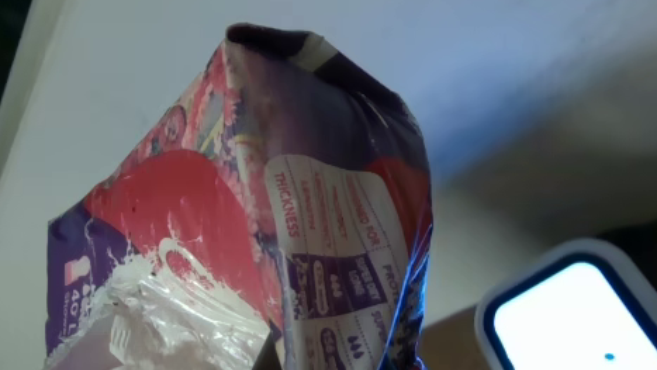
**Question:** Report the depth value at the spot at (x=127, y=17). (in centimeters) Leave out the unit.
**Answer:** 22.5

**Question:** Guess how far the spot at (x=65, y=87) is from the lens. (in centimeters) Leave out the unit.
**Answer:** 25.4

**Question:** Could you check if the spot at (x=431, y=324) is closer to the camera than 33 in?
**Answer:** yes

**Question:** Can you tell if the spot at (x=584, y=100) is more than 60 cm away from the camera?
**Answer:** no

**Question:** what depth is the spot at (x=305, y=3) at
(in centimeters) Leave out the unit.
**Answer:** 21.5

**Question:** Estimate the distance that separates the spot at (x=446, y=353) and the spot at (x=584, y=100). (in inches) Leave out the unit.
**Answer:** 9.1

